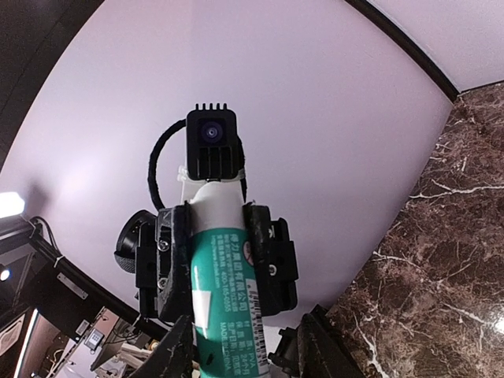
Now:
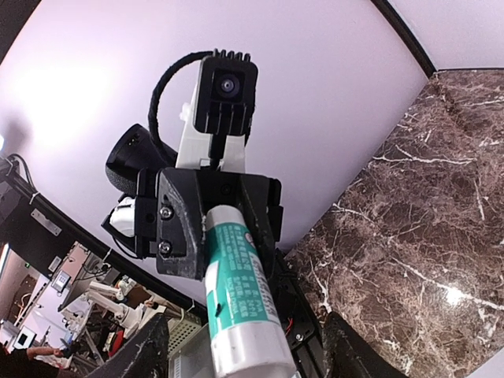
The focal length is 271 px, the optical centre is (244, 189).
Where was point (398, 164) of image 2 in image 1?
[438, 199]
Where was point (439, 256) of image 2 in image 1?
[495, 294]
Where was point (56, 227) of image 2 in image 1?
[82, 292]
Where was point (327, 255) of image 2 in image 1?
[372, 308]
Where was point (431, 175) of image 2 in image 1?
[474, 206]
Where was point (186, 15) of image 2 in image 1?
[200, 69]
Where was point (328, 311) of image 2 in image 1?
[378, 370]
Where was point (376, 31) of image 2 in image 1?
[393, 63]
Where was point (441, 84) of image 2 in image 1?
[467, 106]
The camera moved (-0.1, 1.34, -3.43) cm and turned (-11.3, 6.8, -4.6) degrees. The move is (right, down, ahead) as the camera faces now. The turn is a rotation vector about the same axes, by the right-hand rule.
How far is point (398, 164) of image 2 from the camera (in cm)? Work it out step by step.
Same point in image 1: (438, 199)
Lens distortion: too large to triangulate
Depth by eye: about 54.4 cm
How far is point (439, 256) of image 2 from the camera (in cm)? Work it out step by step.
Same point in image 1: (495, 294)
Lens distortion: too large to triangulate
Depth by eye: about 34.2 cm
